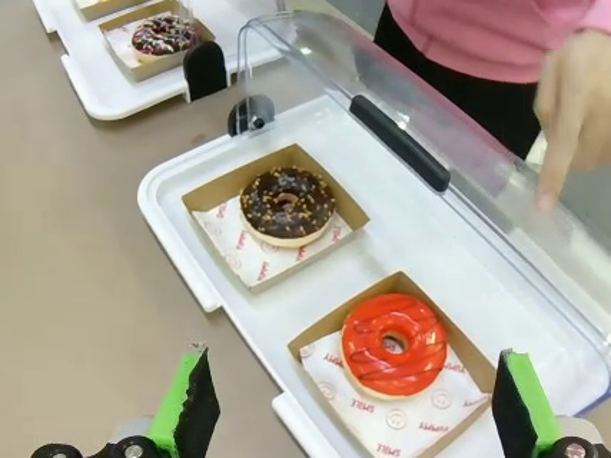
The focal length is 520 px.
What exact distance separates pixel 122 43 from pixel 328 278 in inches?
18.82

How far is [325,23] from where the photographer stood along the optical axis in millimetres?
448

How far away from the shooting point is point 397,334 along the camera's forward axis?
0.436 metres

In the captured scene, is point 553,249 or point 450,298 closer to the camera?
point 553,249

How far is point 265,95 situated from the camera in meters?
0.548

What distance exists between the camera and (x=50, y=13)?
745 mm

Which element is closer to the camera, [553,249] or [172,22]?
[553,249]

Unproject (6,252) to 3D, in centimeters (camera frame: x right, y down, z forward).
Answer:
(-32.6, 2.6, 50.0)

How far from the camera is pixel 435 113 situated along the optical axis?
1.235 ft

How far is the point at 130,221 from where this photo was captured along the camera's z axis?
53.2 centimetres

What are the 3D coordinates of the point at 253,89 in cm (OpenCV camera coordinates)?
(-5.6, -14.7, 53.4)

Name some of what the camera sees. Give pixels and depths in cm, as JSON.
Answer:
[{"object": "white tray", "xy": [241, 322], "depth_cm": 45.8}, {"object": "red donut", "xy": [392, 342], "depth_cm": 44.8}, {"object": "chocolate donut", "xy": [288, 202], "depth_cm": 51.4}]

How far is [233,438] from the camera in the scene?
40.6 centimetres

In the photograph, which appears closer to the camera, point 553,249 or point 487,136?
point 553,249

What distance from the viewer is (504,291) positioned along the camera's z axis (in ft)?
1.622

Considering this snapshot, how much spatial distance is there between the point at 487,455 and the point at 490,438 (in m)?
0.016

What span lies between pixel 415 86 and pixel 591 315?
22.3 centimetres

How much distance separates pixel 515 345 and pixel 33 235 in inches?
20.15
